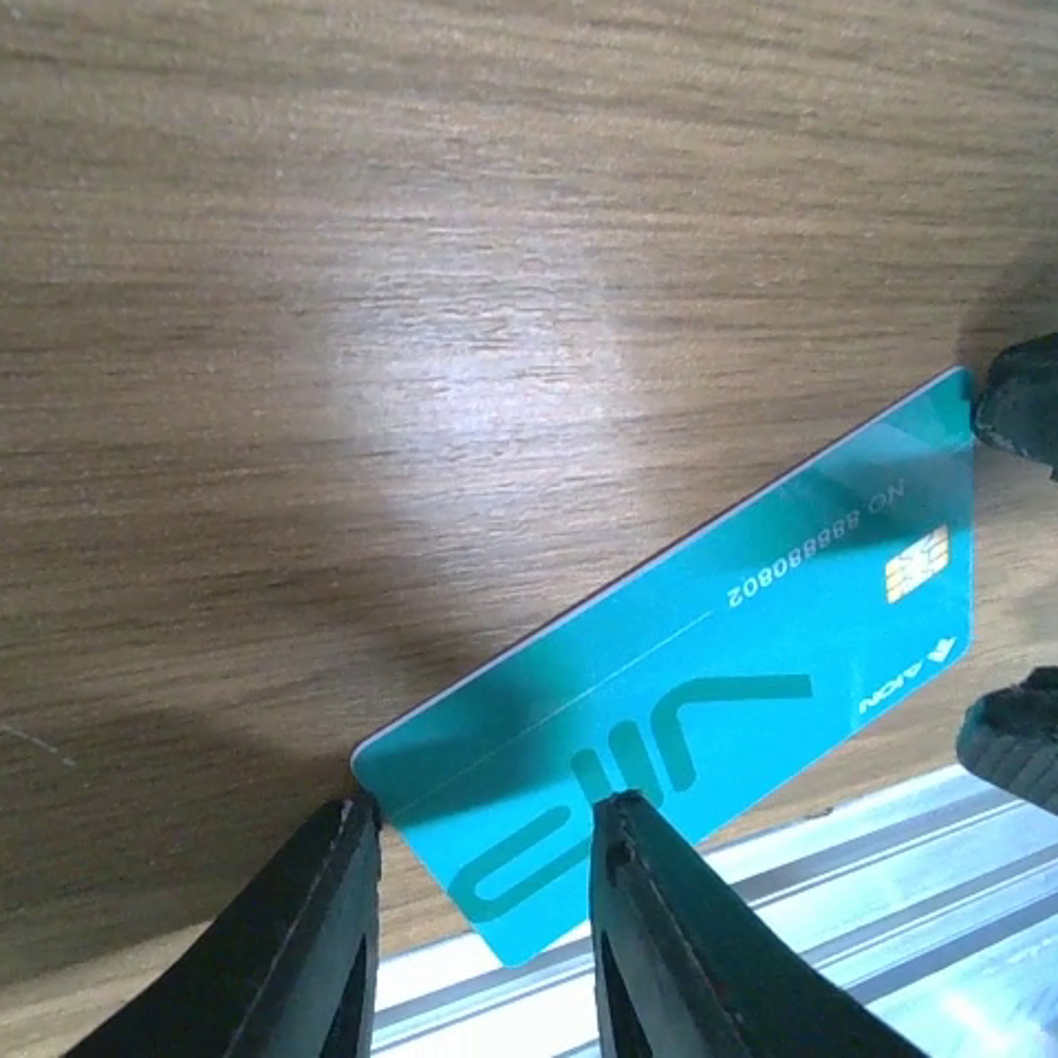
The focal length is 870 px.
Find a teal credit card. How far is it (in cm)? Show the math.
Position in the image: (781, 627)
Edge pixels: (426, 863), (971, 510)
Span in the image = √((971 - 426)² + (863 - 510)²) = 649 px
True span ≈ 8.6 cm
Depth = focal length × true span / span in the image = 870 × 8.6 / 649 = 11.5 cm
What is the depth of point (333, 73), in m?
0.060
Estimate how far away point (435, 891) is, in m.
0.108
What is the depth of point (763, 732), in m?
0.121
